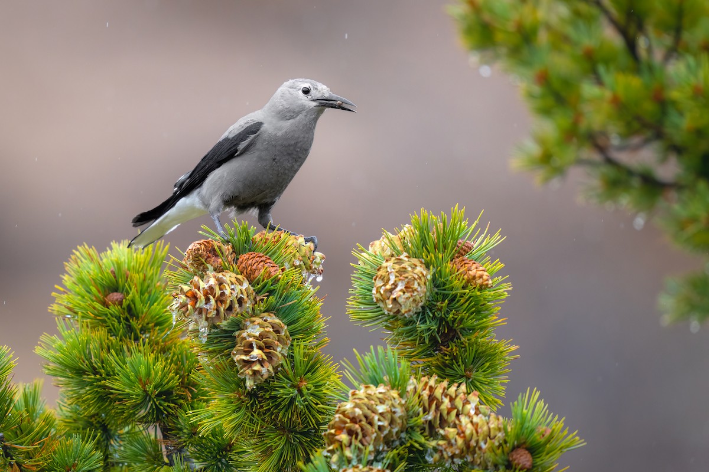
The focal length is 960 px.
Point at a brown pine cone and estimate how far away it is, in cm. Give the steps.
Position in the image: (207, 256)
Edge pixels: (182, 259), (233, 252)
Span in the image = √((233 - 182)² + (259 - 252)²) = 51 px
Real span ≈ 5.5 cm
Depth = focal length · real span / span in the image = 960 · 5.5 / 51 = 103.5 cm
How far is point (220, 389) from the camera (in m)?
0.973
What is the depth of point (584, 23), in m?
0.847
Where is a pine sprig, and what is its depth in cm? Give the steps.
Position in the image: (443, 304)
Edge pixels: (402, 227), (496, 405)
Span in the image = √((496 - 402)² + (405 - 227)²) = 201 px
Real span ≈ 20.5 cm
Depth = focal length · real span / span in the image = 960 · 20.5 / 201 = 97.9 cm
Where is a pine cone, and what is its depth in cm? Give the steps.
Position in the image: (212, 299)
Edge pixels: (172, 311), (251, 288)
Span in the image = √((251 - 172)² + (311 - 288)²) = 82 px
Real span ≈ 8.2 cm
Depth = focal length · real span / span in the image = 960 · 8.2 / 82 = 96.0 cm
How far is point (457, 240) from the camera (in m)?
0.996
